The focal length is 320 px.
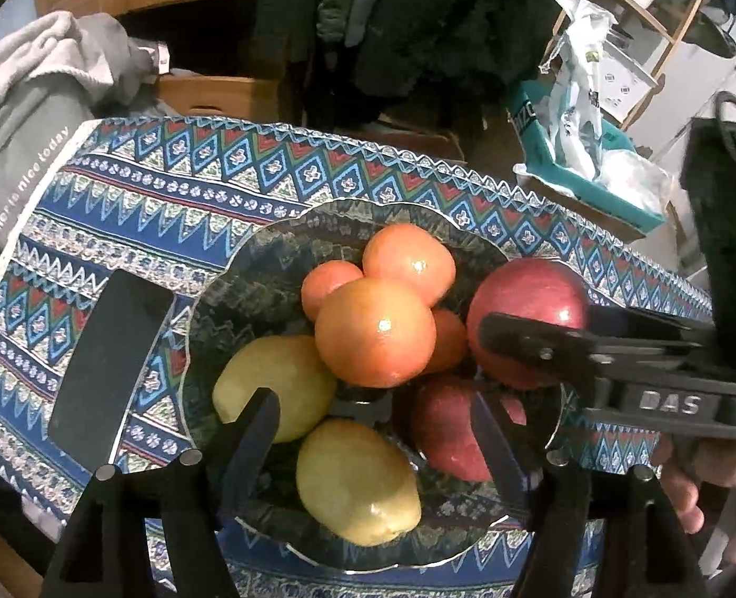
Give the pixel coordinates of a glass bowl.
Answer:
(217, 289)

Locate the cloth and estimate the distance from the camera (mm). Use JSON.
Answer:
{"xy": [322, 173], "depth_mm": 272}

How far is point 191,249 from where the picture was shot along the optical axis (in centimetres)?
23.9

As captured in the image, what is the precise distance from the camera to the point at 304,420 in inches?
6.64

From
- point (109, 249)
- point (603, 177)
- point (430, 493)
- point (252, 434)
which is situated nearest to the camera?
point (252, 434)

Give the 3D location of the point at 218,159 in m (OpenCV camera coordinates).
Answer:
(-0.139, -0.130, 0.257)

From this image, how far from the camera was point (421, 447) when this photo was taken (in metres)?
0.177

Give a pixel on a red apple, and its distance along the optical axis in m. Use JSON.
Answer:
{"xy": [449, 431], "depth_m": 0.163}

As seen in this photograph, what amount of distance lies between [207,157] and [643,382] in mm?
339

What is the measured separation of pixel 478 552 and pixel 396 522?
0.111 metres

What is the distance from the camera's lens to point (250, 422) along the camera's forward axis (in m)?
0.087

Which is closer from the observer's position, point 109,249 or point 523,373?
point 523,373

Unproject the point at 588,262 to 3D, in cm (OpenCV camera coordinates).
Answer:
(24.0, -4.1, 29.1)

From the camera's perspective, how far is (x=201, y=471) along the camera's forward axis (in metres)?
0.067

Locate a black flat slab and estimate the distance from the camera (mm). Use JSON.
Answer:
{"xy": [107, 368], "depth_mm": 181}

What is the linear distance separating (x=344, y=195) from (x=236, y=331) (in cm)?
14.6

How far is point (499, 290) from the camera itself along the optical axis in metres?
0.155

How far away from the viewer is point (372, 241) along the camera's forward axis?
8.15 inches

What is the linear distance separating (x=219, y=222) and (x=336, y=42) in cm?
36.4

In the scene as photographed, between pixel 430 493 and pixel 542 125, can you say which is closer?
pixel 430 493

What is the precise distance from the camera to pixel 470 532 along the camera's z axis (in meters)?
0.149
